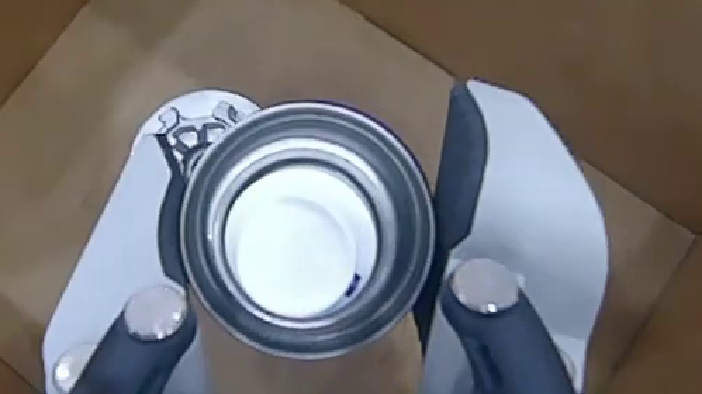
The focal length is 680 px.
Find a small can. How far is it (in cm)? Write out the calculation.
Position in the image: (305, 220)
Endpoints: (306, 102), (306, 358)
Apparent size = 358 - 102 = 256 px
Physical size ≈ 3.9 cm
Distance from the camera = focal length * physical size / apparent size = 680 * 3.9 / 256 = 10.4 cm
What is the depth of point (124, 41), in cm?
31.8
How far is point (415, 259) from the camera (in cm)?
10.3
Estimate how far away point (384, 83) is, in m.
0.304
